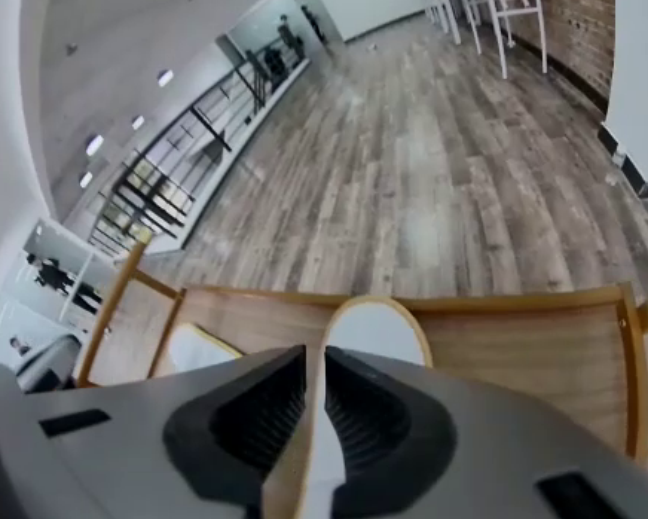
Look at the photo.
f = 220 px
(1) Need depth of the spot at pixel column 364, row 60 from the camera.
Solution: about 272.0 cm
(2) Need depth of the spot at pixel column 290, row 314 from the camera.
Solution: about 26.6 cm
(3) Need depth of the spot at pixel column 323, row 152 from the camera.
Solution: about 179.1 cm
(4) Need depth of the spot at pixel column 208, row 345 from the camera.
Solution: about 29.9 cm
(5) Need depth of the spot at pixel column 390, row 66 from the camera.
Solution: about 215.8 cm
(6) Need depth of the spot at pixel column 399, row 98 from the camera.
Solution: about 165.3 cm
